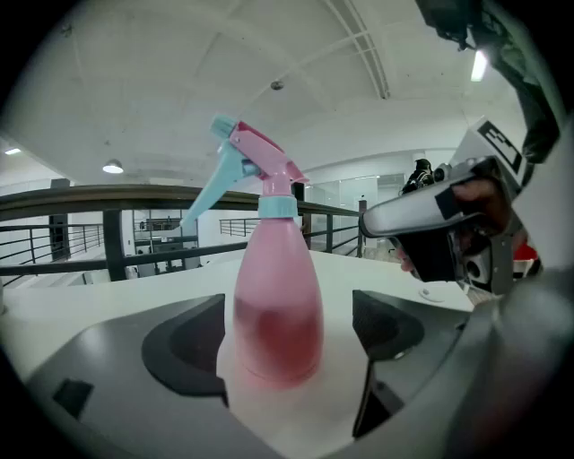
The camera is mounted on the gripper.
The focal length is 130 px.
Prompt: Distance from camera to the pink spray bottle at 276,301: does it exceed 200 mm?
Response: no

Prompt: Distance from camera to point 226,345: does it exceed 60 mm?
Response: yes

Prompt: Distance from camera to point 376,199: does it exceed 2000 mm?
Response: yes

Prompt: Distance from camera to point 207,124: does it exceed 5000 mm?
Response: no

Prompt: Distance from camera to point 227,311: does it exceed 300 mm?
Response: no

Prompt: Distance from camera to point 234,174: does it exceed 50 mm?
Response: yes

